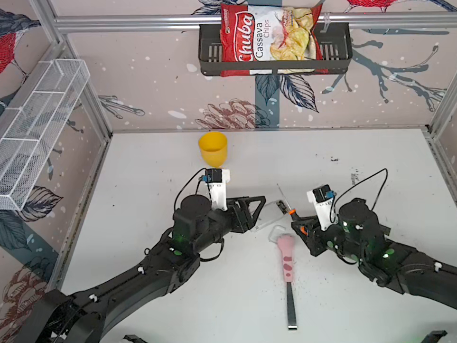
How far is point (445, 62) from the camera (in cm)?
107.8
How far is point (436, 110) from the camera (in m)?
1.221
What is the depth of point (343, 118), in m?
1.254
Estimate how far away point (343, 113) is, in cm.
123.5
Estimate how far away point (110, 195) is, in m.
1.064
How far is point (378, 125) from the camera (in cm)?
128.1
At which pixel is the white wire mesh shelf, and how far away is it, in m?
(54, 85), 0.919 m
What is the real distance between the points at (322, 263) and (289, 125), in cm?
53.9
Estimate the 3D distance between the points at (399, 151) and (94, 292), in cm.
103.0
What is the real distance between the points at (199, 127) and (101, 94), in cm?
34.5
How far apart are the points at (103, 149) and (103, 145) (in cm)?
1.9
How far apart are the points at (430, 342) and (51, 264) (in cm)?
95.2
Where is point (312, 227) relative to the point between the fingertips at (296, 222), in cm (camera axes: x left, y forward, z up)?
-2.5, -8.3, 0.5
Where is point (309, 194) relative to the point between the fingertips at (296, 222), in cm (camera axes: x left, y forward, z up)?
-1.8, -8.0, 7.7
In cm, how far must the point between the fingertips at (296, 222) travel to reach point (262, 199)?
12.1
